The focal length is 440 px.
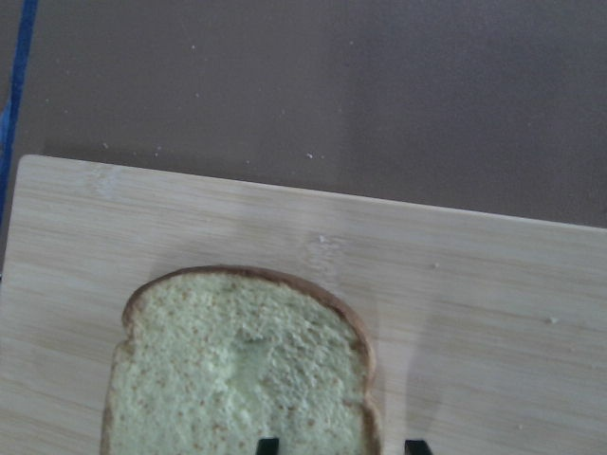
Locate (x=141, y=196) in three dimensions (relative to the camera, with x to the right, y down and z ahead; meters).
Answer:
(-0.075, -0.014, 0.203)

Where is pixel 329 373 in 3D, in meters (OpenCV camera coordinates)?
(0.009, 0.054, 0.159)

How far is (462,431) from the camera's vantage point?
166 mm

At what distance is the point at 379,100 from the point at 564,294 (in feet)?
0.349

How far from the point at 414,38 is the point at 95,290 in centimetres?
18.5

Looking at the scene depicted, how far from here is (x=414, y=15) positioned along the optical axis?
7.48 inches

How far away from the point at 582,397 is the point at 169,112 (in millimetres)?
214

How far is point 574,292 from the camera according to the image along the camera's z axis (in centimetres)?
15.8

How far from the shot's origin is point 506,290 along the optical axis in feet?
0.537

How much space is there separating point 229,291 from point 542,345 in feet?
0.388

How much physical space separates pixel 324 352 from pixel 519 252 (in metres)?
0.081

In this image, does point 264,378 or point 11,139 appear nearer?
point 264,378

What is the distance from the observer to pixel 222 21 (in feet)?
0.699

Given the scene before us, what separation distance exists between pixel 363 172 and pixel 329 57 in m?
0.056

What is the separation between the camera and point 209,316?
172 mm

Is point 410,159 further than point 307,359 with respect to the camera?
Yes

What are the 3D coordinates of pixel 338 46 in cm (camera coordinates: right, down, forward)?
(1.5, -8.1, 19.8)

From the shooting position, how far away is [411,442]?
6.68 inches

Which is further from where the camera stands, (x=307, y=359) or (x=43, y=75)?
(x=43, y=75)

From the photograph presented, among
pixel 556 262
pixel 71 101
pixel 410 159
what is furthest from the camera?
pixel 71 101

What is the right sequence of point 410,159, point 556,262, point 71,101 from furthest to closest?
point 71,101 → point 410,159 → point 556,262

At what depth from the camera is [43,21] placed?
0.240 meters

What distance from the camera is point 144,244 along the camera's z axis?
0.202m
